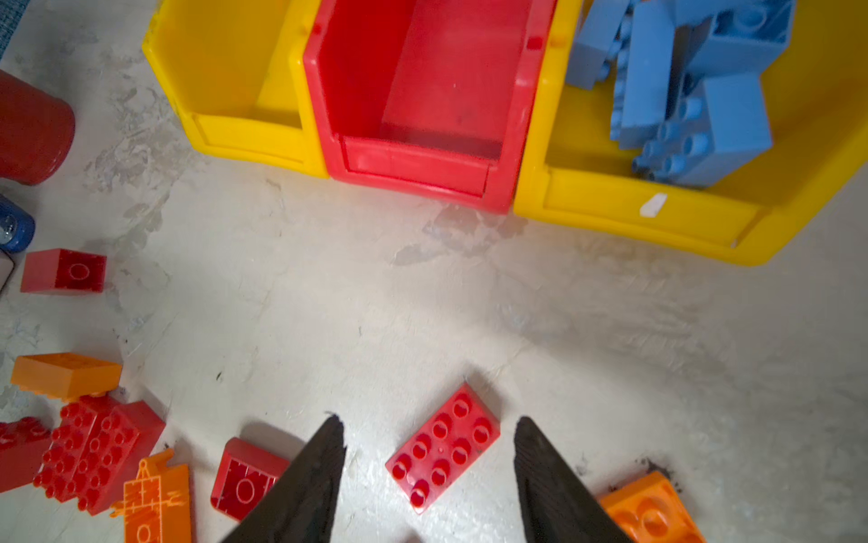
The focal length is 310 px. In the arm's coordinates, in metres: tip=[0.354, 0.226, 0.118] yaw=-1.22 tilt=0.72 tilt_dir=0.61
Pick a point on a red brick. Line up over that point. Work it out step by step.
Red brick: pixel (443, 447)
Where the gripper would land: (462, 396)
Error right in the picture ~ -0.012 m
Error up in the picture ~ -0.027 m
Picture right, in the arm's axes = (cos(yaw), sin(yaw)) = (cos(-1.22), sin(-1.22)) = (0.344, -0.939)
Picture up, in the arm's axes = (-sin(yaw), cos(yaw)) = (0.939, 0.344)
Move = error right * picture right + error up * picture up = -0.012 * (0.344, -0.939) + (-0.027) * (0.939, 0.344) = (-0.029, 0.002) m
Goal = tip + move = (0.354, 0.226) + (-0.029, 0.002) = (0.325, 0.228) m
Distance to move = sqrt((-0.029)**2 + 0.002**2) = 0.029 m
Already lined up (within 0.02 m)? 0.029 >= 0.02, so no
